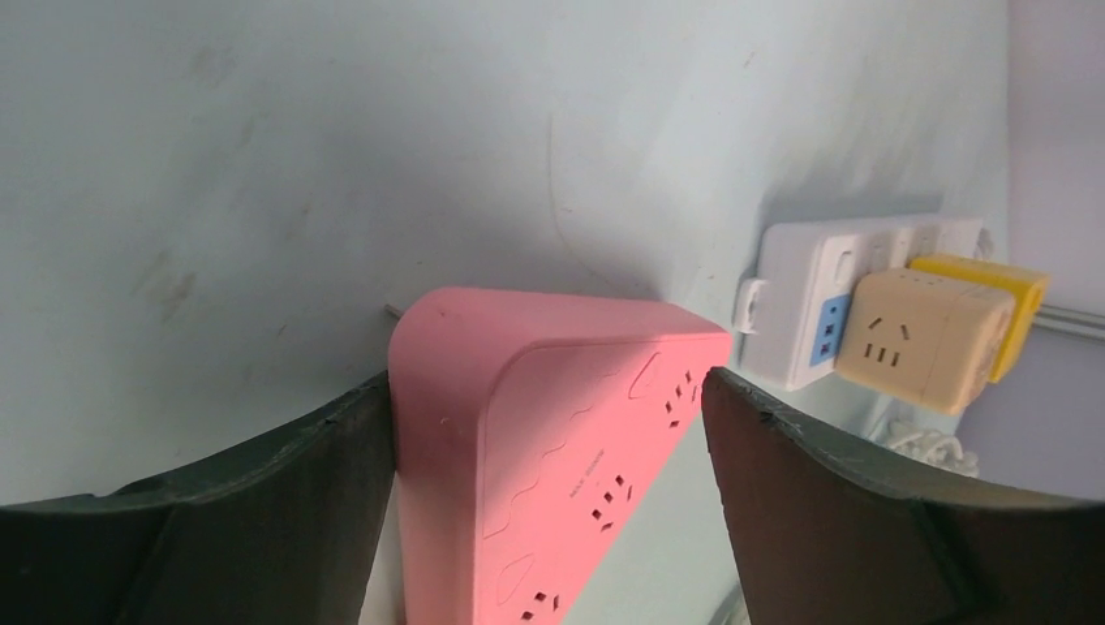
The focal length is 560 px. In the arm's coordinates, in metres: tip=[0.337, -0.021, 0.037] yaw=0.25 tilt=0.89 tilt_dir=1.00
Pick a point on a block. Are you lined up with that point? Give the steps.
Block: at (1026, 276)
Where the gripper would land if lowered vertically: (550, 384)
Gap right in the picture: about 0.313 m
Gap up in the picture: about -0.014 m (measured in the arm's xy plane; from this camera angle, the point appears above the landing spot)
Picture right, in the arm's axes = (cos(yaw), sin(yaw)) = (cos(0.25), sin(0.25)) = (0.969, 0.247)
Picture up, in the arm's axes = (-sin(yaw), cos(yaw)) = (-0.247, 0.969)
Move = gap right * picture right + gap up * picture up = 0.313 * (0.969, 0.247) + (-0.014) * (-0.247, 0.969) = (0.307, 0.064) m
New position = tip + move = (0.337, -0.021) + (0.307, 0.064) = (0.644, 0.043) m
Distance to move = sqrt(0.307^2 + 0.064^2) = 0.314 m
Lined up (within 0.02 m)? 0.314 >= 0.02, so no
